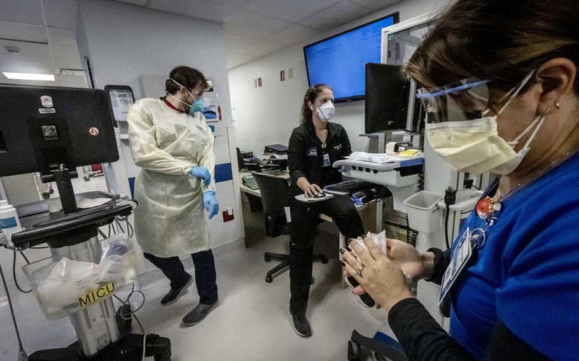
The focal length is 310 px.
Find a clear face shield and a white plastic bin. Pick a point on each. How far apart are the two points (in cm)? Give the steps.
Clear face shield: at (466, 100), depth ≈ 52.4 cm
White plastic bin: at (82, 278), depth ≈ 91.7 cm
Offset across the image ≈ 100.8 cm
Depth offset = 91.7 − 52.4 = 39.3 cm
Distance = √(offset across the image² + depth offset²) = √(100.8² + 39.3²) = 108.2 cm
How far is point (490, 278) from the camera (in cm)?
49.0
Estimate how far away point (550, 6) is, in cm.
42.2
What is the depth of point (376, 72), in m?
1.171
